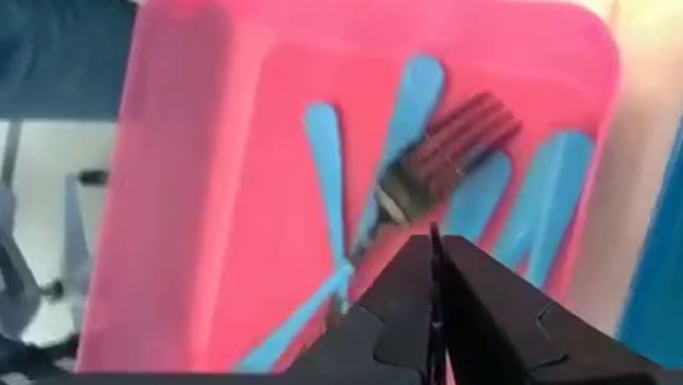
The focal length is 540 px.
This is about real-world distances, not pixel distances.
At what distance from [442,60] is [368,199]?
0.068m

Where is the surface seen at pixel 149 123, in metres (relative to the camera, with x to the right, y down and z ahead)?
(-0.081, -0.030, 0.238)

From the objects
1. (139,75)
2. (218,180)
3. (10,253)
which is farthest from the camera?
(10,253)

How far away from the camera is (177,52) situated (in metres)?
0.242

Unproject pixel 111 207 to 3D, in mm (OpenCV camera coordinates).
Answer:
(-93, 6, 231)

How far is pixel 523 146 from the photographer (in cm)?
20.5

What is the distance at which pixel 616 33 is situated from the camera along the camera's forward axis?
0.188 metres

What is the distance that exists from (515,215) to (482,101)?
1.88 inches

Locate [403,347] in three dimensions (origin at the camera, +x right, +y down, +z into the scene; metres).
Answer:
(0.007, 0.018, 0.063)

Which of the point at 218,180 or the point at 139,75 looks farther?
the point at 218,180

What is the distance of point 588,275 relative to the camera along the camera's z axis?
0.192 m

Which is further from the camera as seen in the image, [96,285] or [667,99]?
[96,285]

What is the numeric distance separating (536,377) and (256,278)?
0.224m

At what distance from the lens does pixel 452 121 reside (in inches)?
8.36

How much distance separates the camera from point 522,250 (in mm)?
202

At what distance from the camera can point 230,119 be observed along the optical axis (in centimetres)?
28.1

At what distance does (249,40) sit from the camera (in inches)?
10.81

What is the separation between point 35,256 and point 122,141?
1630 millimetres

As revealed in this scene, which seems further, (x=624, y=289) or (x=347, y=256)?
(x=347, y=256)

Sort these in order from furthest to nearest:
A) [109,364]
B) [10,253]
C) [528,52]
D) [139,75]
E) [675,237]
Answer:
[10,253]
[109,364]
[139,75]
[528,52]
[675,237]

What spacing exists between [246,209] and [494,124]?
0.132m

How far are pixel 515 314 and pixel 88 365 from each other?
0.709 feet

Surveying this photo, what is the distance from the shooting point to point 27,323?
41.24 inches
